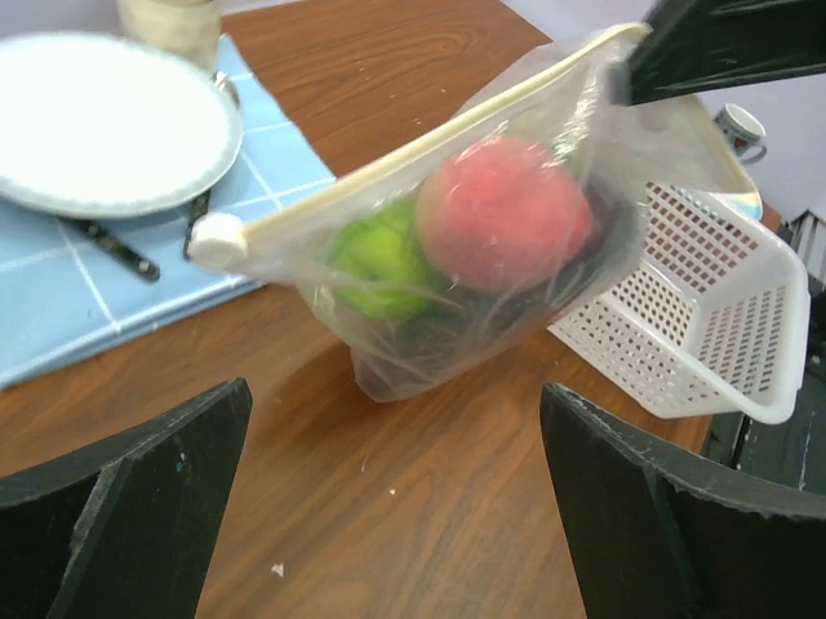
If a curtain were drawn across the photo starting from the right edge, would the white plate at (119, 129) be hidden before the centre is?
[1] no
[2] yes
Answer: [1] no
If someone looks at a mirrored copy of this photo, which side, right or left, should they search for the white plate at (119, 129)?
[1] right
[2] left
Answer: [1] right
